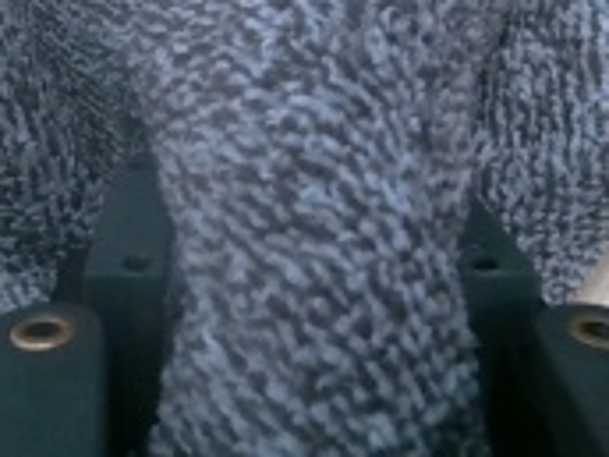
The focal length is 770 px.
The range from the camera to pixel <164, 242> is 8 centimetres.
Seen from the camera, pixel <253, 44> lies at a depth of 8 centimetres.
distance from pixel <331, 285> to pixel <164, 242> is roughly 2 centimetres
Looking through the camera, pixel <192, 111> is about 8 centimetres away.
